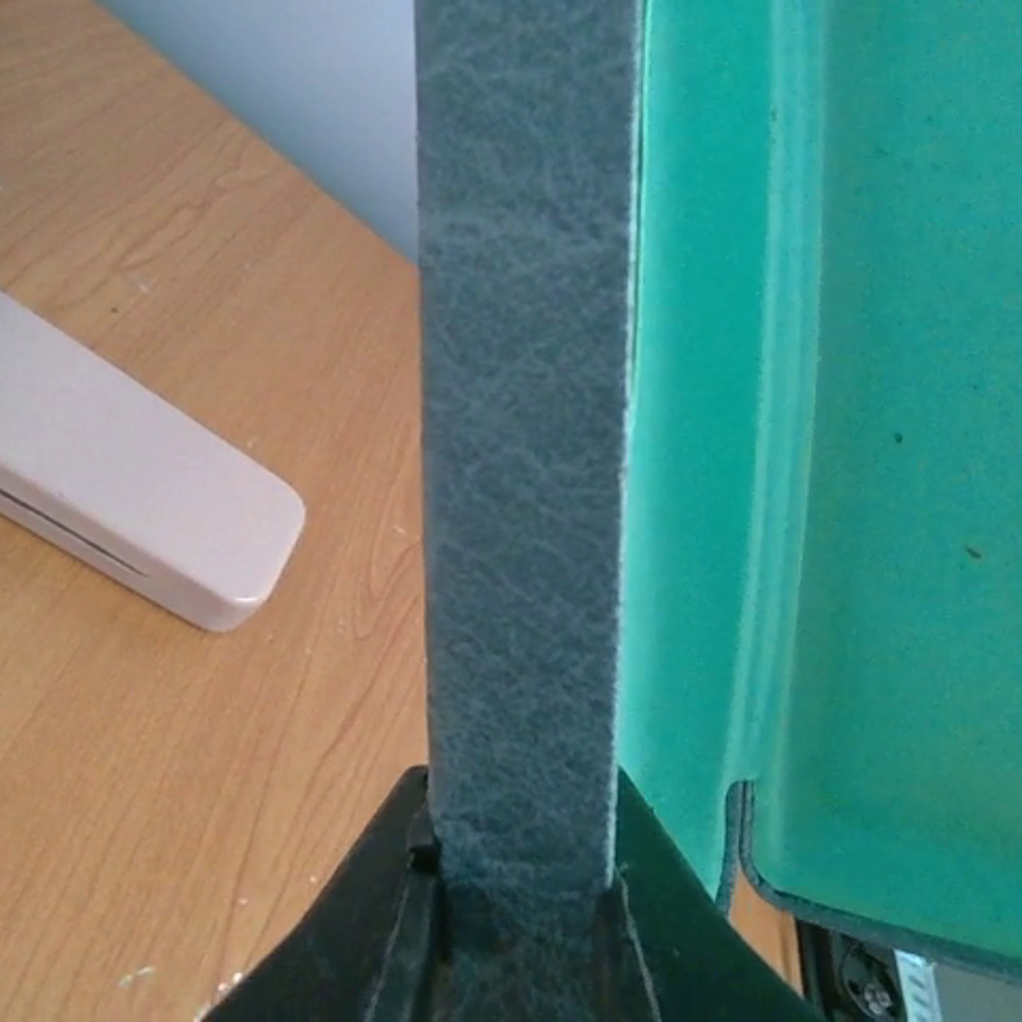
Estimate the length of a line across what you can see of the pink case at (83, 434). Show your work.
True span ≈ 7.3 cm
Edges: (29, 527), (121, 372)
Apparent span = sqrt((121 - 29)^2 + (527 - 372)^2) = 180 px
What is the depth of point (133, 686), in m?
0.306
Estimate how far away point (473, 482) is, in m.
0.061
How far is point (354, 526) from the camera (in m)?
0.425
